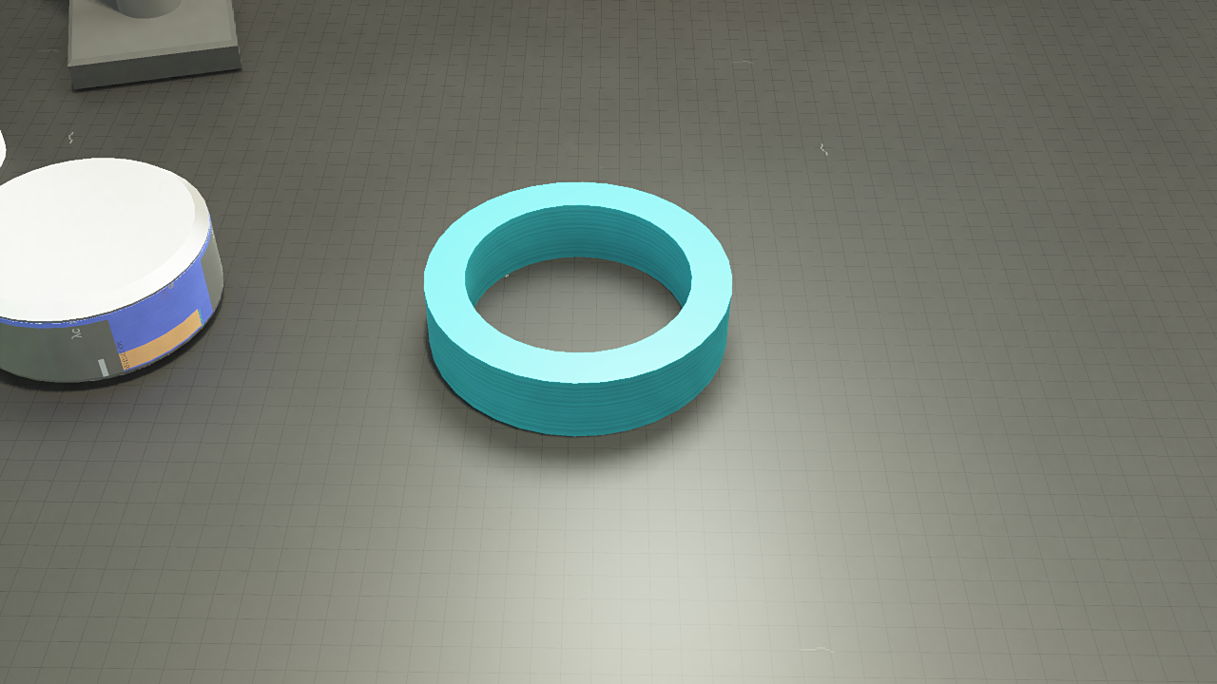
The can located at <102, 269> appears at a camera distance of 43.5 cm.
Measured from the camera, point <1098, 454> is 43.1 cm away.
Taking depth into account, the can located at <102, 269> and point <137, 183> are 4.6 cm apart.
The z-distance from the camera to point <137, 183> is 46.8 cm.
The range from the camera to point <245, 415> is 43.8 cm.
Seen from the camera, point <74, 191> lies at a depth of 46.5 cm.
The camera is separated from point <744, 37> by 61.3 cm.
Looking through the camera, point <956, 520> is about 41.1 cm away.
